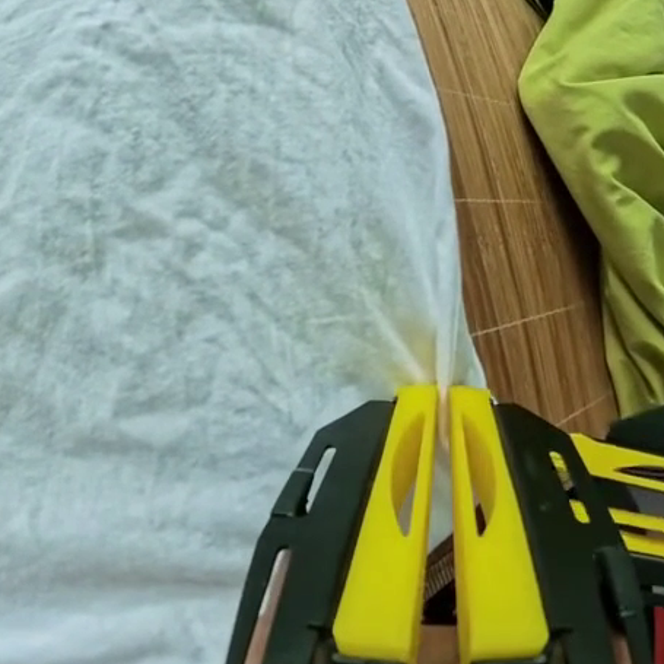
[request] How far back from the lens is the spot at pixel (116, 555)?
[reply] About 13.7 cm.
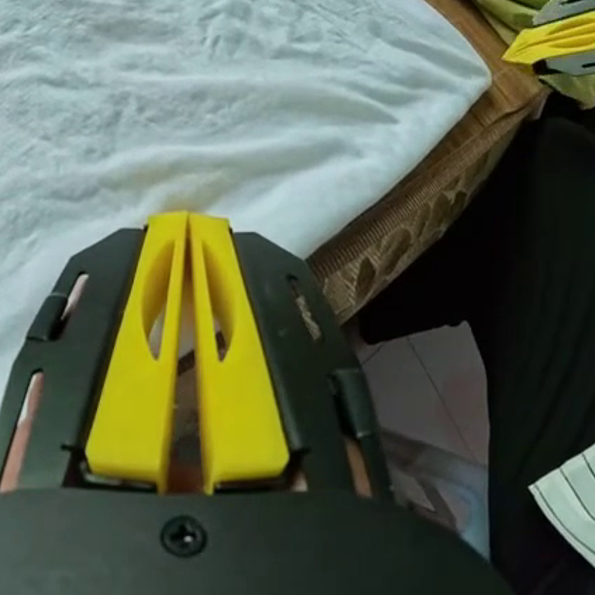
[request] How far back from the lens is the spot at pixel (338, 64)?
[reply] About 29.0 cm.
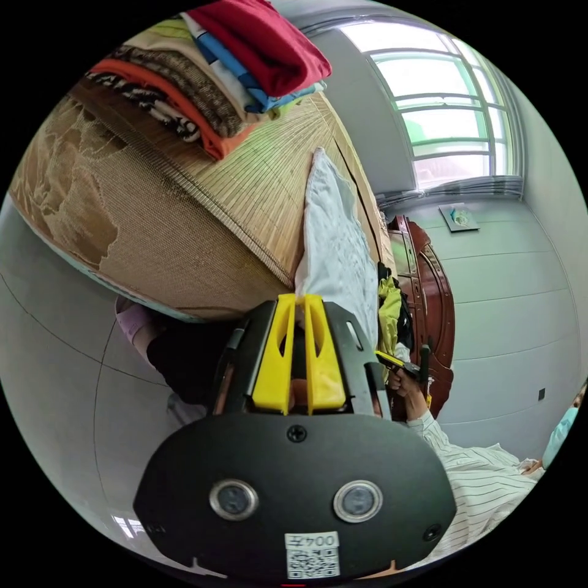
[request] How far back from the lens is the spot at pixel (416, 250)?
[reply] About 188.5 cm.
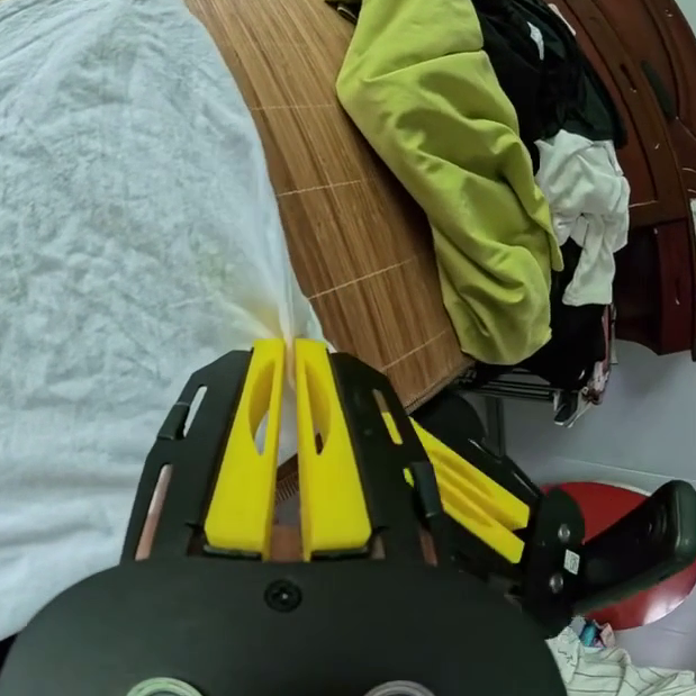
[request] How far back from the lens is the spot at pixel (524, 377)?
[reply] About 99.8 cm.
